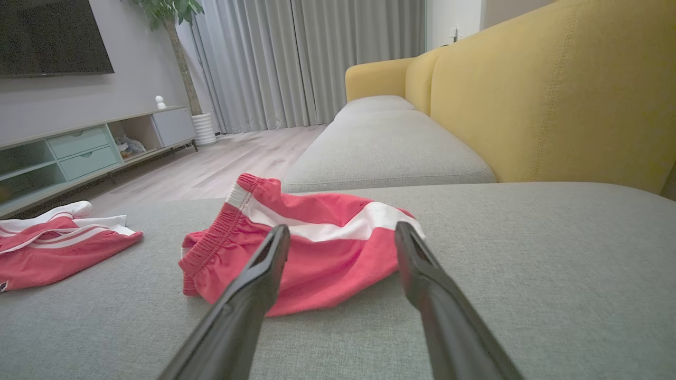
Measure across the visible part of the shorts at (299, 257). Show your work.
True span ≈ 12.0 cm
Opposite edges: (287, 314), (313, 194)
Span in pixels = √((313 − 287)² + (314 − 194)²) = 123 px
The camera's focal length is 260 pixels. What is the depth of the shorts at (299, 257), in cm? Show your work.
Distance from the camera = focal length × true span ÷ span in pixels = 260 × 12.0 ÷ 123 = 25.4 cm
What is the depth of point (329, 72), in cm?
343.7
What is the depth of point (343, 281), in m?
0.227
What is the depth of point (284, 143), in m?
2.781
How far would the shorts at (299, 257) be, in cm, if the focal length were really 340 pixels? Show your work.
Distance from the camera = focal length × true span ÷ span in pixels = 340 × 12.0 ÷ 123 = 33.2 cm
